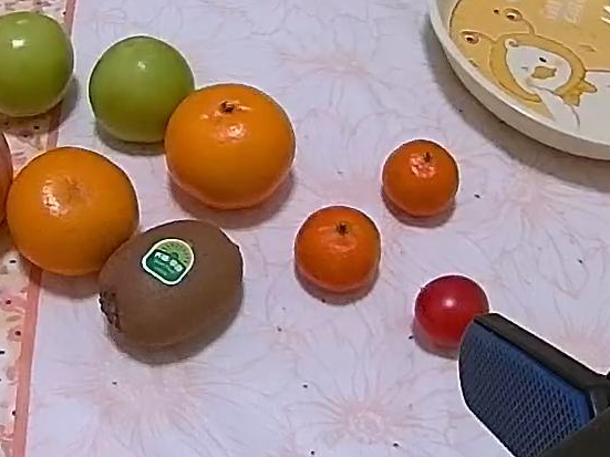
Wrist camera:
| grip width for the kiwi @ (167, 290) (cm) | 6 |
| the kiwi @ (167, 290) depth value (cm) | 33 |
